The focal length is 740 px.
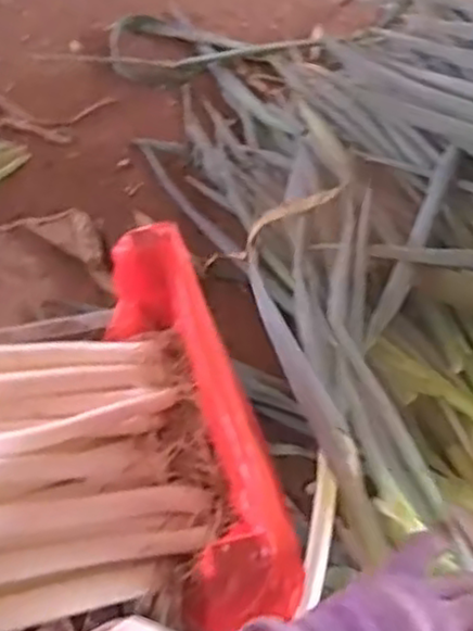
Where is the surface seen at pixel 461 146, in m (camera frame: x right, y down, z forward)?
(0.292, -0.221, 0.959)

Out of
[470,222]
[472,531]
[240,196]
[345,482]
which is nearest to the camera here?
[345,482]

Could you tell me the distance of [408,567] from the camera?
473 millimetres

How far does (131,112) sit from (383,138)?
0.431m

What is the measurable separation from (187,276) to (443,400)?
0.436m

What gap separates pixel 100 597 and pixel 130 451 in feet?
0.372

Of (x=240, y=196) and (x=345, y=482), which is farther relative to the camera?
(x=240, y=196)

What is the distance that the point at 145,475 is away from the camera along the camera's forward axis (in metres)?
0.614

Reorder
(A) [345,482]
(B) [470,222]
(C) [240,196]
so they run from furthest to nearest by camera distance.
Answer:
(C) [240,196]
(B) [470,222]
(A) [345,482]

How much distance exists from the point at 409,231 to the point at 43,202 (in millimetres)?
544

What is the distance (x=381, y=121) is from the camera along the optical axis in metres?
1.058

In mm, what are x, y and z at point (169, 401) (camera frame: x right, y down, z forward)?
(-57, 72, 634)

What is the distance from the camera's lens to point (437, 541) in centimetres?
48.0

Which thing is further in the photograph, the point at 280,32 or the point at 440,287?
the point at 280,32

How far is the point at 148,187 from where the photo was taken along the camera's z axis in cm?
113.0

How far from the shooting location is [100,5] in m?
1.381

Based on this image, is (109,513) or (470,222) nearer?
(109,513)

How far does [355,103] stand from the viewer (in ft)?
3.576

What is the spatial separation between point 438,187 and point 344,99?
0.241 meters

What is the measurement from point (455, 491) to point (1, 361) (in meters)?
0.531

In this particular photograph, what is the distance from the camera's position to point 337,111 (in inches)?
42.58

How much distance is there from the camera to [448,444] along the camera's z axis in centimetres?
88.7

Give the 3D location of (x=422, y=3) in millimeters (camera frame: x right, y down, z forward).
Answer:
(277, -465, 1082)
